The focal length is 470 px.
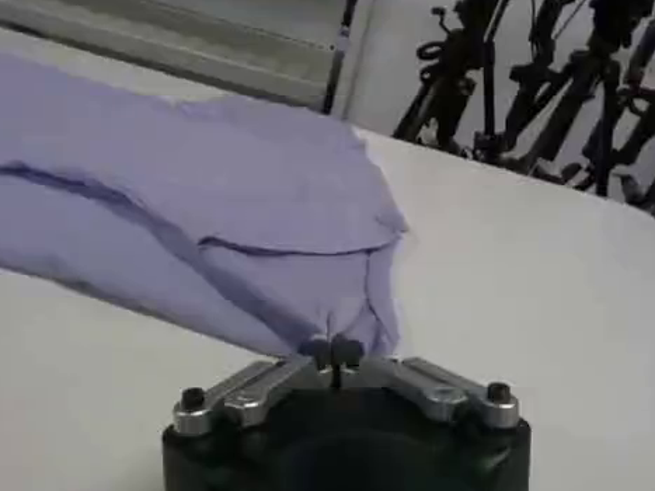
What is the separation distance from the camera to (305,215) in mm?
355

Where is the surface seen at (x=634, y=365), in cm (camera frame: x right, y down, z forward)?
(20.0, 7.8, 30.2)

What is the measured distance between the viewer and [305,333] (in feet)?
0.826

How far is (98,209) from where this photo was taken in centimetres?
30.4

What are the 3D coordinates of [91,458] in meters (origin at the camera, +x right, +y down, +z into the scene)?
(-0.089, 0.080, 0.171)

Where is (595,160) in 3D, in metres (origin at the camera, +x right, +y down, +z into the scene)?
(0.642, -0.203, 1.118)

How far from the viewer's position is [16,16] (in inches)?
37.99

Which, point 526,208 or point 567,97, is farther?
point 567,97

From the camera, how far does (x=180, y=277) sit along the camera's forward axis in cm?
27.0

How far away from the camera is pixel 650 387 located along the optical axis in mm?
288

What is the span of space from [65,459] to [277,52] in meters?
1.077

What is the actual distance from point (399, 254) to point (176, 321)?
0.570 feet

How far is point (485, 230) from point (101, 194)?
0.315 m

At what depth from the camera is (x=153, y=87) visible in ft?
1.749

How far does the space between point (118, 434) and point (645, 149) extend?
143.9 centimetres

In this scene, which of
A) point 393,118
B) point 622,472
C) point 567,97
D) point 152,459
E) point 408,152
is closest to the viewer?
point 152,459

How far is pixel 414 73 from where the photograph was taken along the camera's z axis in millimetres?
1234

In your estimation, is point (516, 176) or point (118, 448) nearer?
point (118, 448)

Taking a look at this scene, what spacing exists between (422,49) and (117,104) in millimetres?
900

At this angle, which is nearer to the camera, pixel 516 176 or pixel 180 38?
pixel 516 176

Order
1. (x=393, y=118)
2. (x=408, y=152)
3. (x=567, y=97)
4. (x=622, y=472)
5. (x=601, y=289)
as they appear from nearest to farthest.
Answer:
(x=622, y=472)
(x=601, y=289)
(x=408, y=152)
(x=567, y=97)
(x=393, y=118)

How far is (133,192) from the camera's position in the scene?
1.055 feet

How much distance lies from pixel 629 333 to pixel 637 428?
98mm
